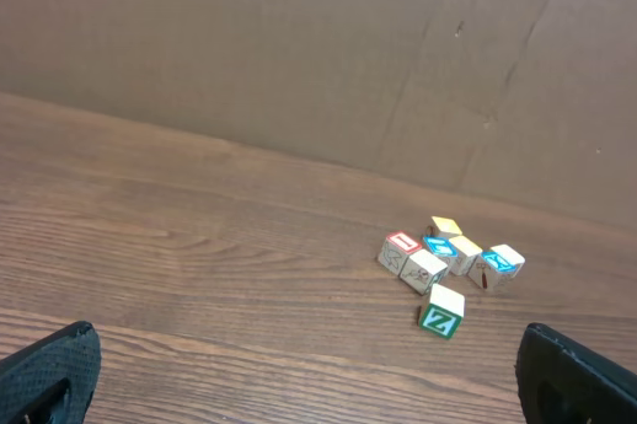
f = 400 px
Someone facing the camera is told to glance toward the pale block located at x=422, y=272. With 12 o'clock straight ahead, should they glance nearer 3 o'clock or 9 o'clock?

9 o'clock

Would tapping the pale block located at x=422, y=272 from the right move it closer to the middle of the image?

yes

